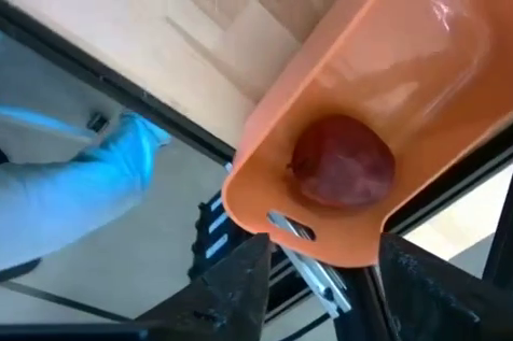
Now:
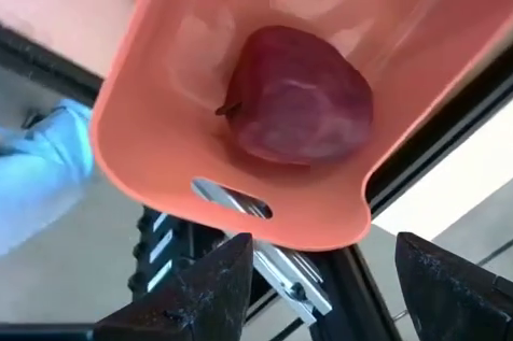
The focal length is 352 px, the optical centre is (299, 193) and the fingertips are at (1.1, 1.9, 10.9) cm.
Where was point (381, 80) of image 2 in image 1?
[402, 151]
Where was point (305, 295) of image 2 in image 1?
[333, 297]
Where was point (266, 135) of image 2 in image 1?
[320, 187]
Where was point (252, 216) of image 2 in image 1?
[303, 238]
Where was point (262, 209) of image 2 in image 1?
[309, 234]
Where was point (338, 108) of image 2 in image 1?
[369, 174]
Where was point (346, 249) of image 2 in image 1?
[365, 268]
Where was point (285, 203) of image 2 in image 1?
[325, 232]
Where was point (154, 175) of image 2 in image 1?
[248, 207]
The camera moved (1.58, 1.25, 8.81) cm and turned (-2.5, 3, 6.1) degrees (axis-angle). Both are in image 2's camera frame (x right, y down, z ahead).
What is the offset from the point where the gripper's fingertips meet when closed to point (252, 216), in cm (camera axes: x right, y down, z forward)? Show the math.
Same point in image 1: (303, 238)
Lens distortion: small
Corrected for the turn = (303, 238) rotated by (2.5, -3, -6.1) degrees = (289, 223)
Parallax in x = 289 - 252 = 37 px
Pixels from centre = 289 - 299 = -10 px
Depth = (focal length · move right - pixels from centre · move ahead) / parallax = (352 · 1.58 - (-10) · 8.81) / 37 = (556.16 - (-88.1)) / 37 = 644.26 / 37 = 17.4 cm
Right of the camera = (x - centre x) · depth / focal length = (252 - 299) · 17.4 / 352 = -2.3 cm
Down from the camera = (y - centre y) · depth / focal length = (216 - 193) · 17.4 / 352 = 1.1 cm
Offset = (right, down, depth) - fingertips = (-2.3, 1.1, 17.4) - (1.1, 1.9, 10.9) = (-3.4, -0.8, 6.5) cm
Is that point where the fingertips would close? no
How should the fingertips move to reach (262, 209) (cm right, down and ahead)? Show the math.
Same point in image 1: (309, 234)
Lens distortion: small
Corrected for the turn = (309, 234) rotated by (2.5, -3, -6.1) degrees = (294, 218)
Parallax in x = 294 - 262 = 32 px
Pixels from centre = 294 - 299 = -5 px
Depth = (focal length · move right - pixels from centre · move ahead) / parallax = (352 · 1.58 - (-5) · 8.81) / 32 = (556.16 - (-44.05)) / 32 = 600.21 / 32 = 18.8 cm
Right of the camera = (x - centre x) · depth / focal length = (262 - 299) · 18.8 / 352 = -2.0 cm
Down from the camera = (y - centre y) · depth / focal length = (209 - 193) · 18.8 / 352 = 0.9 cm
Offset = (right, down, depth) - fingertips = (-2.0, 0.9, 18.8) - (1.1, 1.9, 10.9) = (-3.1, -1.0, 7.9) cm
Is that point where the fingertips would close? no
